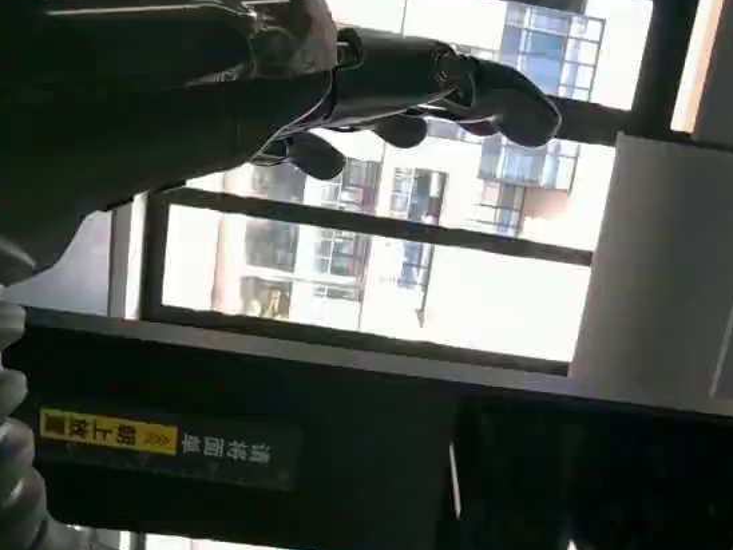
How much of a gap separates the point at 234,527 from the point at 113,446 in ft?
0.355

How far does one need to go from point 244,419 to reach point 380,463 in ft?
0.343

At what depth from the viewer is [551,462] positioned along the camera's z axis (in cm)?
40.9

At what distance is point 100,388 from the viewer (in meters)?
0.428

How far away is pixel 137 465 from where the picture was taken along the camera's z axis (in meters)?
0.434

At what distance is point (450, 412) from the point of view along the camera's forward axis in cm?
41.0

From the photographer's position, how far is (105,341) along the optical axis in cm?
42.3

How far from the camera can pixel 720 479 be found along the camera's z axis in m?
0.401

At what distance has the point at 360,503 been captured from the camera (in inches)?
16.74

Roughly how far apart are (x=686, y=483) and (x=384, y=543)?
0.231 meters

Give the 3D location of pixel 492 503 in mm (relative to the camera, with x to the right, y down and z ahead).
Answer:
(95, 171, 417)

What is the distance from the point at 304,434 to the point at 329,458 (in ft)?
0.086

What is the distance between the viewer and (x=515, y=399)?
1.327 ft

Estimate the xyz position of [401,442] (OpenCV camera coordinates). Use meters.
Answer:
(0.026, 0.122, 0.416)

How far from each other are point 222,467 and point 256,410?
0.052 m

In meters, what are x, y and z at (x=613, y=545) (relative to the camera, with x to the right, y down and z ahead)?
(0.187, 0.206, 0.414)

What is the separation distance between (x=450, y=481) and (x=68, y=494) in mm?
285

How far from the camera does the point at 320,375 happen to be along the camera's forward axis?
41.4 cm
